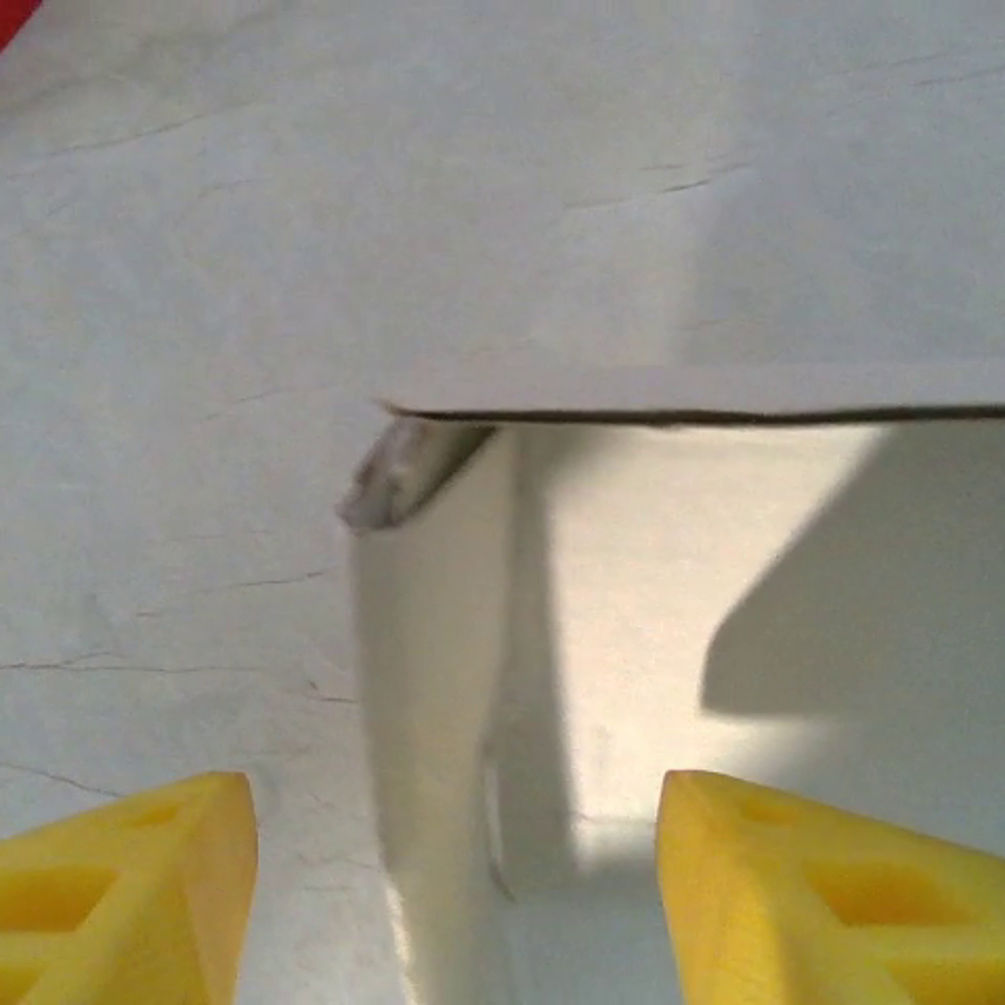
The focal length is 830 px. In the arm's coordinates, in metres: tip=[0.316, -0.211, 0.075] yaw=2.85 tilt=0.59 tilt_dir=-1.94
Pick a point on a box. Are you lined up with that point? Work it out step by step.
Box: at (842, 586)
Going straight down, the gripper lands at: (439, 746)
Error right in the image ≈ 0.070 m
Error up in the image ≈ 0.027 m
Image right, in the arm's axes = (cos(yaw), sin(yaw)) = (cos(2.85), sin(2.85)) = (-0.958, 0.287)
Image up, in the arm's axes = (-sin(yaw), cos(yaw)) = (-0.287, -0.958)
Move = error right × image right + error up × image up = 0.070 × (-0.958, 0.287) + 0.027 × (-0.287, -0.958) = (-0.075, -0.006) m
New position = tip + move = (0.316, -0.211) + (-0.075, -0.006) = (0.241, -0.217) m
Distance to move = √((-0.075)² + (-0.006)²) = 0.075 m
Lined up (within 0.02 m)? 0.075 ≥ 0.02, so no
